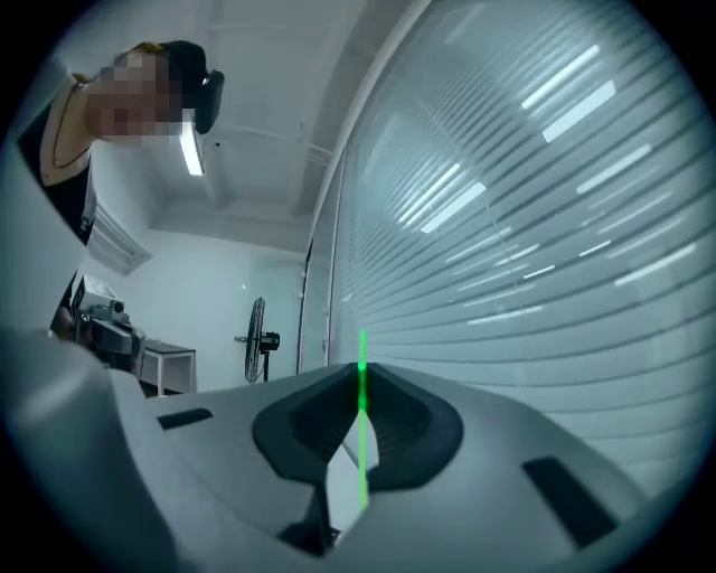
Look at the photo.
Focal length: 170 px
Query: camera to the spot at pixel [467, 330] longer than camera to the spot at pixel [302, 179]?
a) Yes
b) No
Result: b) No
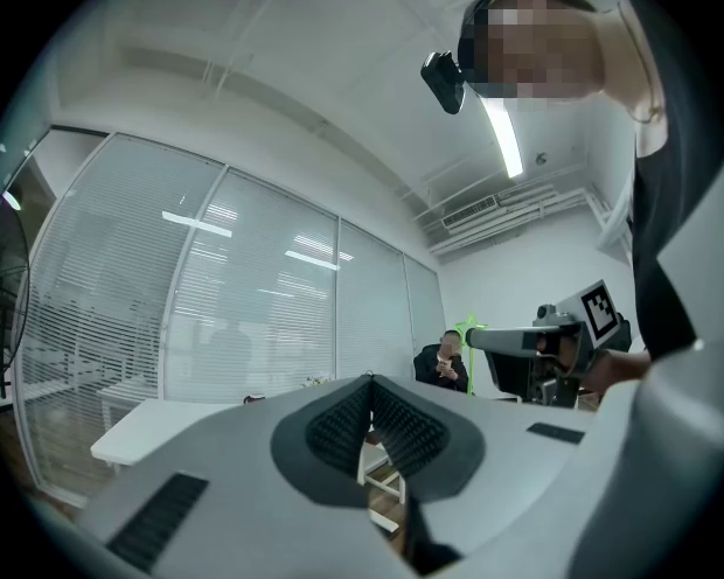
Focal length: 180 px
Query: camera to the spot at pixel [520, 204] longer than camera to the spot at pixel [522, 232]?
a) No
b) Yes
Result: a) No
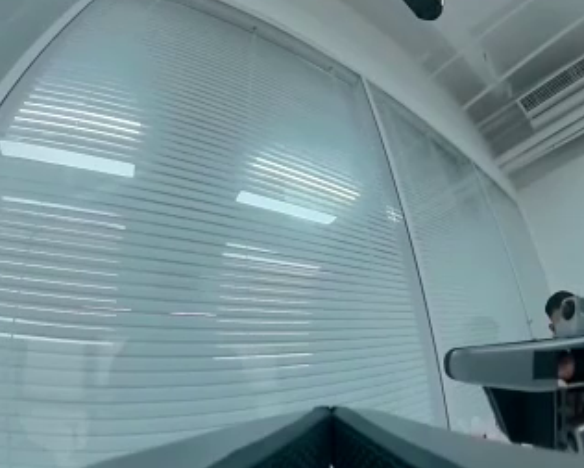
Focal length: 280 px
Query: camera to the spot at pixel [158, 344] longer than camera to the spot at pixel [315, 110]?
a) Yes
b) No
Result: b) No
